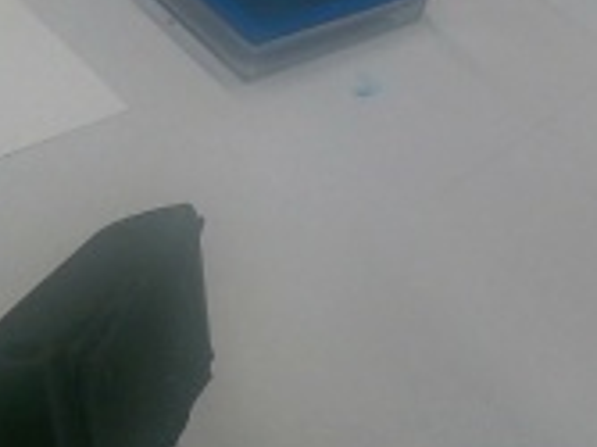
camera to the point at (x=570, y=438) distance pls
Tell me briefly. The point at (x=570, y=438) lies at roughly 0.187 m from the camera.
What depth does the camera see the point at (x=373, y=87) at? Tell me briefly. Relative to the camera, the point at (x=373, y=87) sits at a depth of 0.263 m.
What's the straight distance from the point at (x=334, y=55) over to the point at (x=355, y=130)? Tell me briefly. The straight-line distance between the point at (x=334, y=55) and the point at (x=355, y=130) is 0.037 m.
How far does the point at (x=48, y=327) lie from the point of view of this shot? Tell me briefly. Looking through the camera, the point at (x=48, y=327) is about 0.071 m away.
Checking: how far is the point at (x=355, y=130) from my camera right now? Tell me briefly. The point at (x=355, y=130) lies at roughly 0.246 m from the camera.
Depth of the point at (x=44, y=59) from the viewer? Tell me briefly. The point at (x=44, y=59) appears at a camera distance of 0.237 m.
